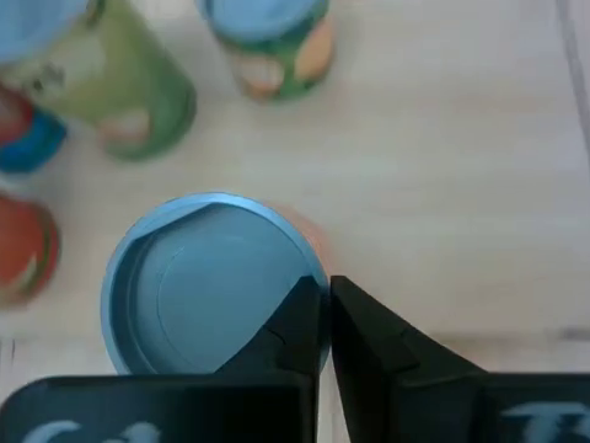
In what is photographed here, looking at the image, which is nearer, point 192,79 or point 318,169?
point 318,169

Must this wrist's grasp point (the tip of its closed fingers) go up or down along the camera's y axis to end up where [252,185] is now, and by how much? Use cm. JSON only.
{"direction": "up", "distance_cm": 4.1}

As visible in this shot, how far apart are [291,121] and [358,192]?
5.7 cm

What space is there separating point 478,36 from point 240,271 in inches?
7.98

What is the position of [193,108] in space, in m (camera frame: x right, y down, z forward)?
(-0.060, -0.067, 0.235)

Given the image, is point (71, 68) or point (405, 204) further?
point (405, 204)

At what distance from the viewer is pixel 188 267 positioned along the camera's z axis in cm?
11.5

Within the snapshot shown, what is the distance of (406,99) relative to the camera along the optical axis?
0.733 ft

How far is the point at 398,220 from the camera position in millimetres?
208

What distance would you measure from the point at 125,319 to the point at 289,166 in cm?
13.3

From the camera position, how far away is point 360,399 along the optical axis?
0.074m

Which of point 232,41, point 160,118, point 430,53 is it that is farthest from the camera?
point 430,53

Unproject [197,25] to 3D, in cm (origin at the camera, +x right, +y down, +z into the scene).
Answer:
(-6.3, -12.7, 25.6)

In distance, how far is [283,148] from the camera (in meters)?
0.227

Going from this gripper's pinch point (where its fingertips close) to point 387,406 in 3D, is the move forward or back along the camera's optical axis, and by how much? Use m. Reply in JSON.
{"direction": "back", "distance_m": 0.049}

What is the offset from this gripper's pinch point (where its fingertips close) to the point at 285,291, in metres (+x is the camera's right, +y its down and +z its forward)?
(-0.010, -0.001, 0.002)

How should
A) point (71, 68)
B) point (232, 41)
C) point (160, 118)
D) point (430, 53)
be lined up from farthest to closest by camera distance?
point (430, 53) > point (160, 118) > point (232, 41) > point (71, 68)

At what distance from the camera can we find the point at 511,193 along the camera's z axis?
203mm

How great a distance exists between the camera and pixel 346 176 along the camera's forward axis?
0.714 ft

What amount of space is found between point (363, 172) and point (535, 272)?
0.097 metres

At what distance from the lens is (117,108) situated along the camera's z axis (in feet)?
0.596

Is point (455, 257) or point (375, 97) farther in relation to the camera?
point (375, 97)

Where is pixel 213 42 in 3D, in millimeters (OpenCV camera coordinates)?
(-52, -113, 250)

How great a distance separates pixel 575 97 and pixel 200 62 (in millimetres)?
212

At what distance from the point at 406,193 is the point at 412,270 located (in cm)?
4.0

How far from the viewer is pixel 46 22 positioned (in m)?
0.146

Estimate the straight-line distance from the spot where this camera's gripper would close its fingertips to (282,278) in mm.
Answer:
12
